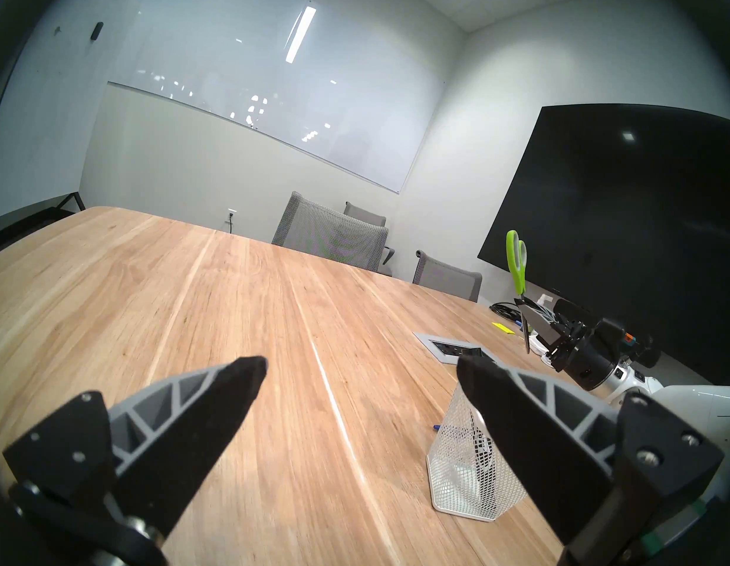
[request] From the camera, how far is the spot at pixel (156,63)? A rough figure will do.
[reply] The spot at pixel (156,63) sits 1.8 m from the camera.
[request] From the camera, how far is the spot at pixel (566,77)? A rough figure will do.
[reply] The spot at pixel (566,77) sits 1.4 m from the camera.
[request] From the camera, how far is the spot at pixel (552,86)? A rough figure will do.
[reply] The spot at pixel (552,86) sits 1.5 m from the camera.
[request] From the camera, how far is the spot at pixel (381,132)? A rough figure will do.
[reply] The spot at pixel (381,132) sits 2.6 m from the camera.
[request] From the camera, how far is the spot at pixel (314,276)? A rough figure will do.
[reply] The spot at pixel (314,276) sits 0.8 m from the camera.
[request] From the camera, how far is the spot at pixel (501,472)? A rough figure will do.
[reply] The spot at pixel (501,472) sits 0.2 m from the camera.
